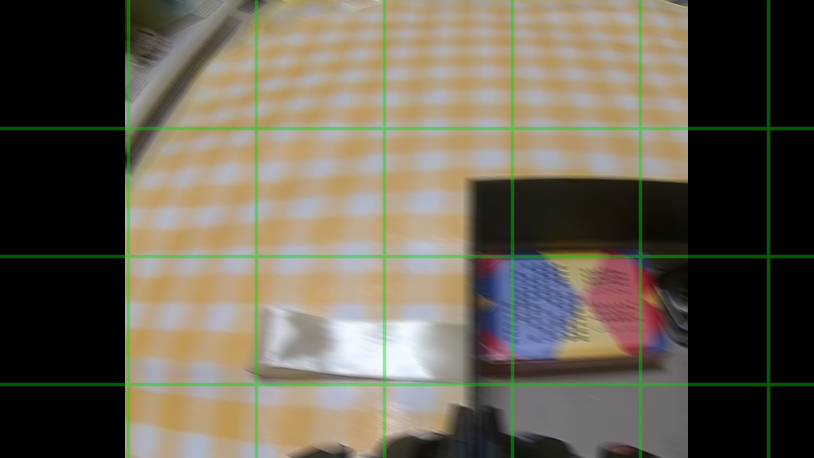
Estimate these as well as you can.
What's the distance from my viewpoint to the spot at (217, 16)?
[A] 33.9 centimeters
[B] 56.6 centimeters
B
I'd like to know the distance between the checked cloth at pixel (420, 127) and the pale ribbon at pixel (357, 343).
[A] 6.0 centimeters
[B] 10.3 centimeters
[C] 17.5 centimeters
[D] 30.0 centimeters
C
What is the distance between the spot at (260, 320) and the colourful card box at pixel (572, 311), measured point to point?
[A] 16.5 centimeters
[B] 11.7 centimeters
A
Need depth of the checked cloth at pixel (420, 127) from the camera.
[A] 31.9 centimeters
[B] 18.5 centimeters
A
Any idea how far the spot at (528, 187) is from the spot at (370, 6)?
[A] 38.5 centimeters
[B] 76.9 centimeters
A
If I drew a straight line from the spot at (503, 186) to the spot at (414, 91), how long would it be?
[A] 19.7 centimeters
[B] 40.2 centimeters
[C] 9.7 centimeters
A
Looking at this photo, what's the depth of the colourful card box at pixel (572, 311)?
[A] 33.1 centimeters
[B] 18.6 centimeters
B
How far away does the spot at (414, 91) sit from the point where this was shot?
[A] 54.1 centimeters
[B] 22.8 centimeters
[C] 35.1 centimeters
C
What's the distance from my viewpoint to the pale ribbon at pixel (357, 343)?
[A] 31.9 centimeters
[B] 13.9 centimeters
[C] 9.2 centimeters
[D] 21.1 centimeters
D
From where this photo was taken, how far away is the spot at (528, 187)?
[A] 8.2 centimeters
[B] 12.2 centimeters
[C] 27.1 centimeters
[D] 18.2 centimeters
D
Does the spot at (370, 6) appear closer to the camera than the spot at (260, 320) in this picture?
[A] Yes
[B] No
B
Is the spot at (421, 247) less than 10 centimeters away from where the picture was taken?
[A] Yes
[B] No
B
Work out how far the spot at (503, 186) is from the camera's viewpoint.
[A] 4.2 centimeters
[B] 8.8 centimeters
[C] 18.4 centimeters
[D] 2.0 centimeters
C
